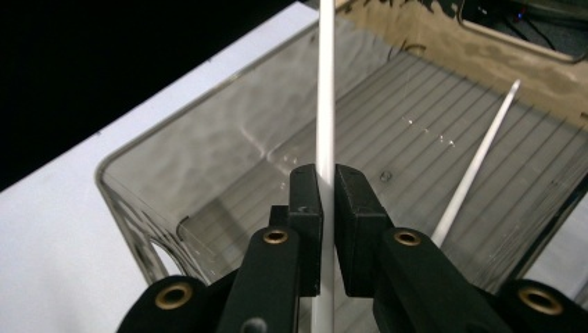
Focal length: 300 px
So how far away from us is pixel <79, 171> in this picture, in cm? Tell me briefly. Close to 24.8 centimetres.
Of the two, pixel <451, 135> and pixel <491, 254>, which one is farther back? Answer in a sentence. Pixel <451, 135> lies farther out.
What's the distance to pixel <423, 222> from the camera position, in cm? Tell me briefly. About 18.0 centimetres from the camera.
